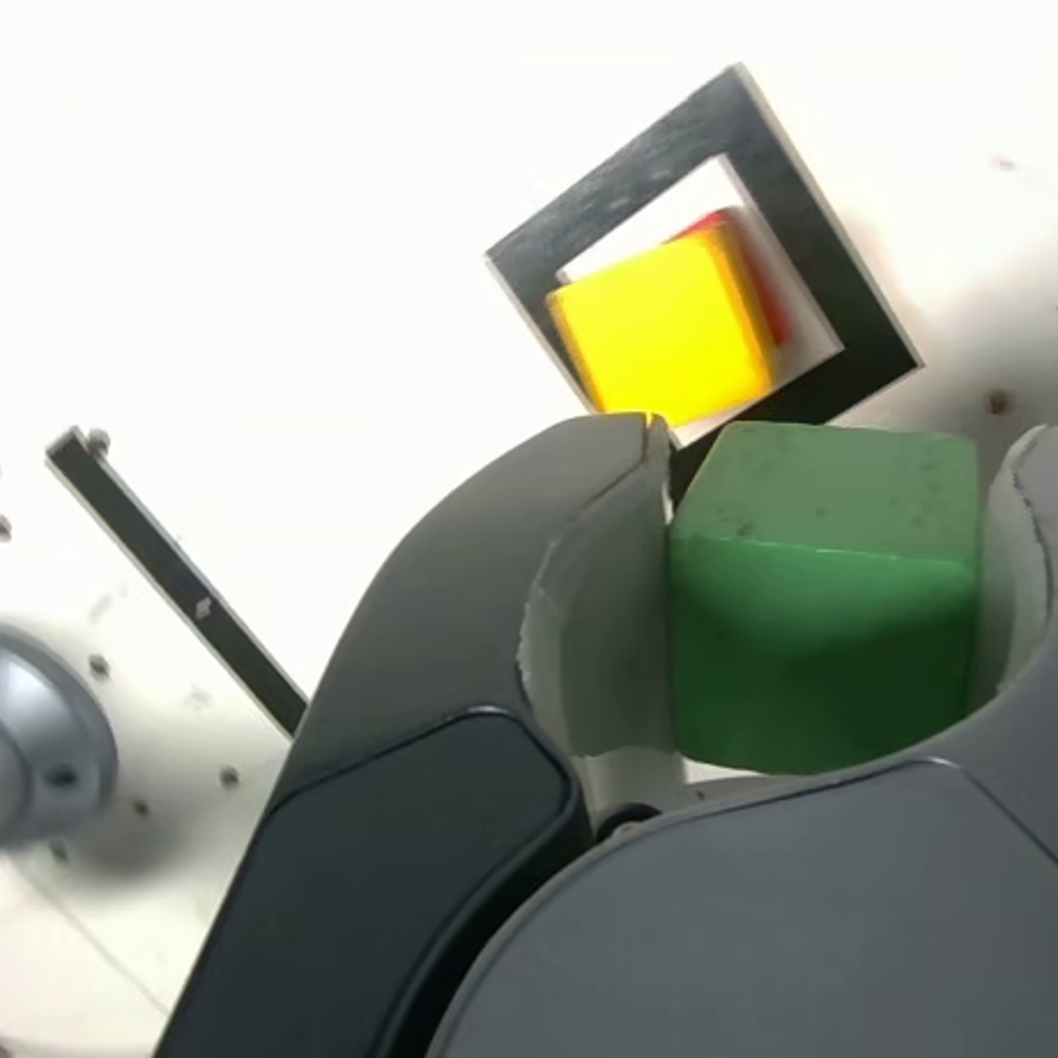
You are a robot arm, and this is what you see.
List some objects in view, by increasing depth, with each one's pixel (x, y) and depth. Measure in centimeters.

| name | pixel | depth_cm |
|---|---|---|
| yellow cube | [675, 332] | 20.7 |
| black square frame | [727, 118] | 26.4 |
| red cube | [771, 307] | 28.1 |
| black strip | [88, 474] | 33.9 |

